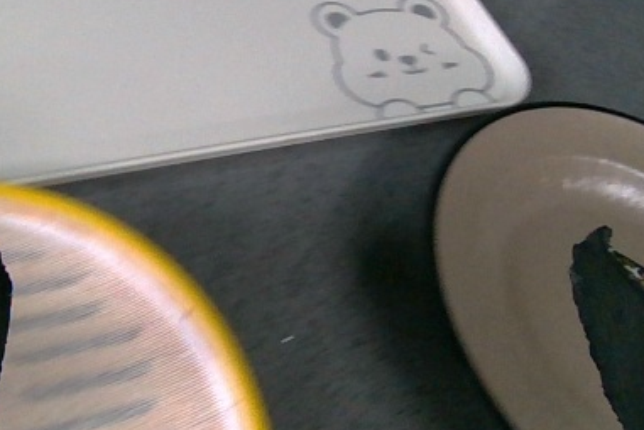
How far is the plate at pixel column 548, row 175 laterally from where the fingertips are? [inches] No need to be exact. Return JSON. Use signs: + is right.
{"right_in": 7}
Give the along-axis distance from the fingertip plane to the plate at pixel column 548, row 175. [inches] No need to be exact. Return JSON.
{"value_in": 9}
